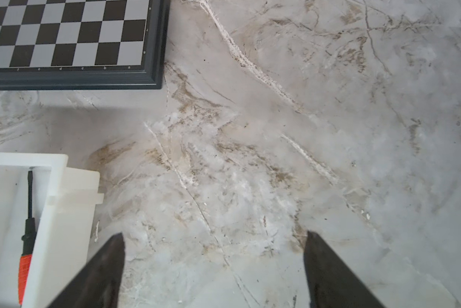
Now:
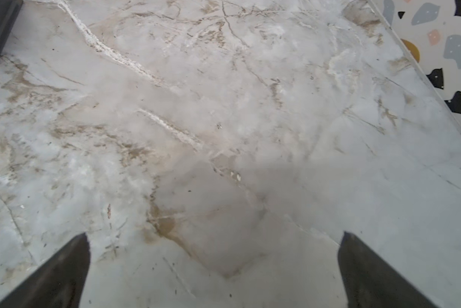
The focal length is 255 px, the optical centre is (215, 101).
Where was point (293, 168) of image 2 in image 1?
[419, 218]
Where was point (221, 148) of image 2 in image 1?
[354, 186]
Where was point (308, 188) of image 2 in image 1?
[431, 239]
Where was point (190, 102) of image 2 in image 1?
[328, 134]
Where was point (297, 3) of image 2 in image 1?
[459, 14]
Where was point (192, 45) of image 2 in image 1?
[330, 67]
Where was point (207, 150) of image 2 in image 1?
[341, 186]
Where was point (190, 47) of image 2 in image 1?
[329, 69]
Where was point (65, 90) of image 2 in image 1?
[220, 106]
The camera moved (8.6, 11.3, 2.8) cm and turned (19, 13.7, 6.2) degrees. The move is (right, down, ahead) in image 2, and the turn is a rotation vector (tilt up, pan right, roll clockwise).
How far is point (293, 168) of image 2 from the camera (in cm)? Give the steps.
In image 1: (419, 218)
Lens distortion: small, but non-square pixels can throw off triangulation
Estimated depth ≈ 20.8 cm
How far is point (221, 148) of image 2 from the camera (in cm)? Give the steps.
In image 1: (354, 186)
Lens distortion: small, but non-square pixels can throw off triangulation
Estimated depth ≈ 21.5 cm
